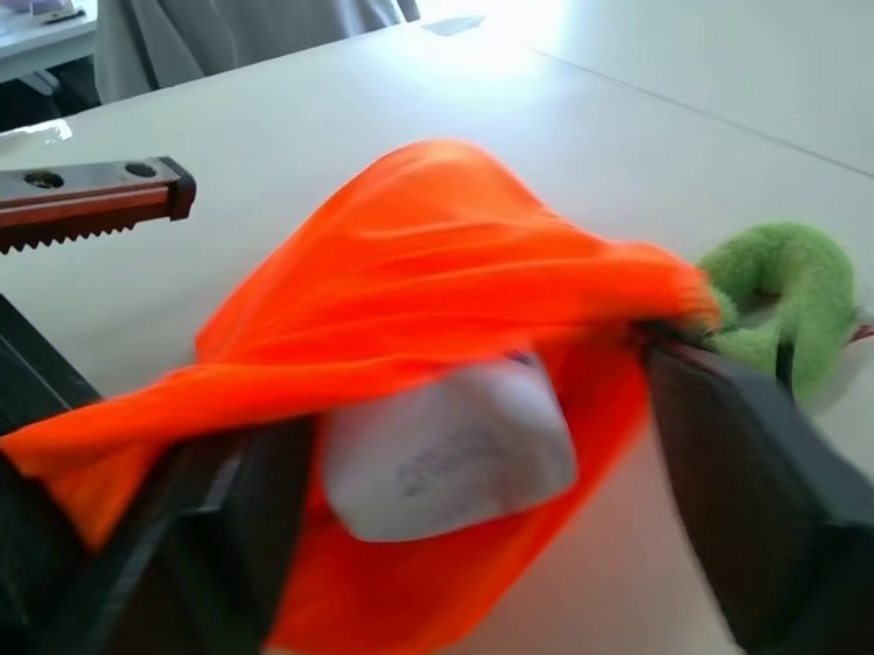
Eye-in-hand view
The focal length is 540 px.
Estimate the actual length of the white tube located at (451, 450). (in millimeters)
Roughly 41 mm

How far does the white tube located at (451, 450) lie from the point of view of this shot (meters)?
Roughly 0.081 m

